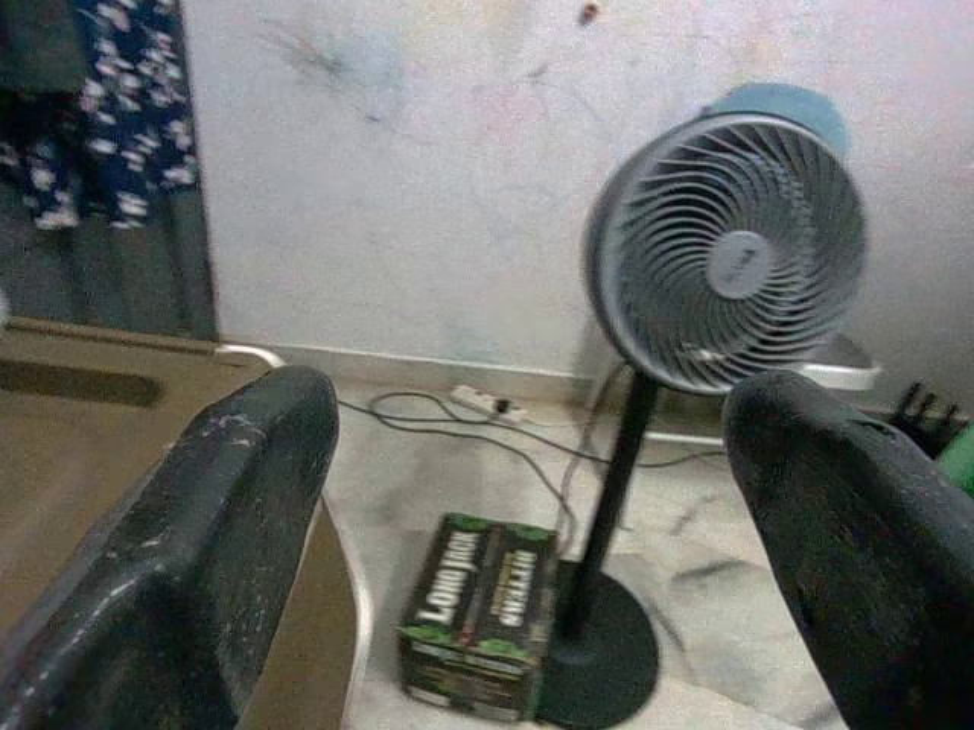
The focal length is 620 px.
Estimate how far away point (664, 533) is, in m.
1.175
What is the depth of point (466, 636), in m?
0.793
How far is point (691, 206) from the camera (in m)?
0.543
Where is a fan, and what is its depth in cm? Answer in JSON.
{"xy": [725, 250], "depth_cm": 54.5}
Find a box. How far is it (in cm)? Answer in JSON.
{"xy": [475, 627], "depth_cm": 80.3}
